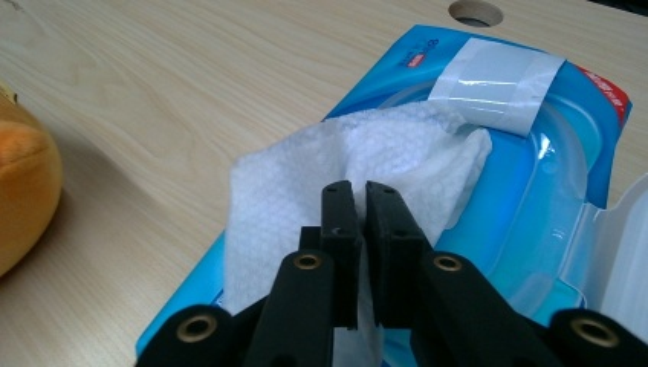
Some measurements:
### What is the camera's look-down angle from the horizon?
About 55 degrees.

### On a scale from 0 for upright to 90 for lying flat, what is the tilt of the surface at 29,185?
About 11 degrees.

